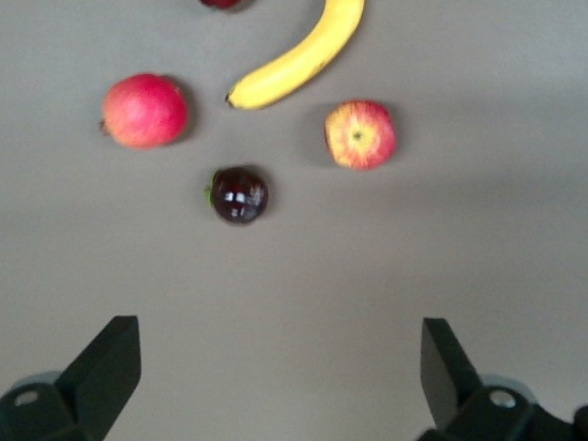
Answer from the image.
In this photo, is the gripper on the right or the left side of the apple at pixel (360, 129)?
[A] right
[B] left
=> [B]
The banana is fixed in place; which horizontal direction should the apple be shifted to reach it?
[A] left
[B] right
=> [A]
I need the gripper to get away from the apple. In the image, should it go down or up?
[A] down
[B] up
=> [A]
